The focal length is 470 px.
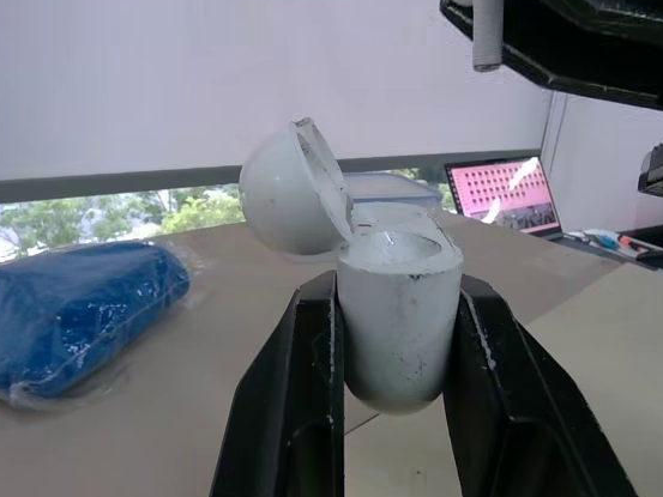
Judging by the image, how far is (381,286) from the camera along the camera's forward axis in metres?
0.07

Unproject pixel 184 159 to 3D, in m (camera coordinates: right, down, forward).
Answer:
(-0.220, -0.132, 0.715)

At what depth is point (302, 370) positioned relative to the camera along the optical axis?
0.07 m

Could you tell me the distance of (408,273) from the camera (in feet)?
0.22

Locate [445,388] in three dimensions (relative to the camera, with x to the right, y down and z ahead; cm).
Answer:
(2.0, 2.4, 8.0)

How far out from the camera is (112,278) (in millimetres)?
309

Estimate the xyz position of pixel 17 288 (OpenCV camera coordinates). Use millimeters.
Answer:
(-191, 24, 291)

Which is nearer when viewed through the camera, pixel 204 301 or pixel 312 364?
pixel 312 364

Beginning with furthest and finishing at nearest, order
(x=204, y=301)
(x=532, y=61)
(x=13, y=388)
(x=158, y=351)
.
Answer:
1. (x=204, y=301)
2. (x=158, y=351)
3. (x=13, y=388)
4. (x=532, y=61)

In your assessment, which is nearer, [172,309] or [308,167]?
[308,167]

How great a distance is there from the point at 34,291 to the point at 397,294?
0.29m

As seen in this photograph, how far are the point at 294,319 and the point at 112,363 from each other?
0.898 ft

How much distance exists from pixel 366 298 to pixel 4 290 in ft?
0.98

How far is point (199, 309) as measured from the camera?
1.255ft

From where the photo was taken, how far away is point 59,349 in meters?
0.26

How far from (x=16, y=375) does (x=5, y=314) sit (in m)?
0.04

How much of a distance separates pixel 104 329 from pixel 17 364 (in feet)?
0.16

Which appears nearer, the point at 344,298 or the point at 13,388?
the point at 344,298

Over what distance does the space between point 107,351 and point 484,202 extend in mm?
855

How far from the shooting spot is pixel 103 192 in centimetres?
66.4

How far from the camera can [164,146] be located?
0.69 m

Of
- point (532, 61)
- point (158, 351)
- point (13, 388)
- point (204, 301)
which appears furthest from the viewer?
point (204, 301)

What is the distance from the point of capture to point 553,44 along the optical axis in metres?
0.09
